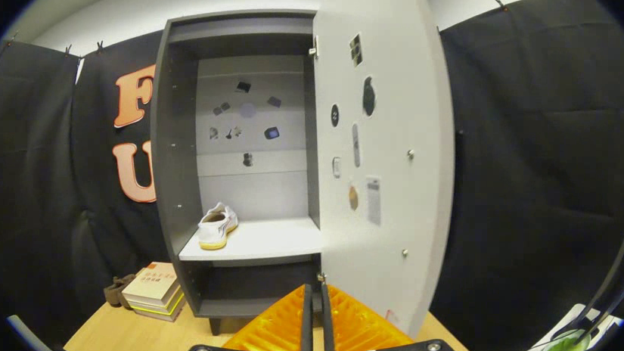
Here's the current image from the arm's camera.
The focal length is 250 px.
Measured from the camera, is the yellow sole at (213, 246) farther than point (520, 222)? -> Nope
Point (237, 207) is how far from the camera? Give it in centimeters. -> Approximately 78.2 centimeters
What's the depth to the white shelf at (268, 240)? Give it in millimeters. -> Approximately 593 millimeters
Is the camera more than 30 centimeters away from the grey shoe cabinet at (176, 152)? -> Yep
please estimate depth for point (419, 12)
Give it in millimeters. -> Approximately 144 millimeters
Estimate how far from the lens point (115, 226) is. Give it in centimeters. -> Approximately 94.8 centimeters
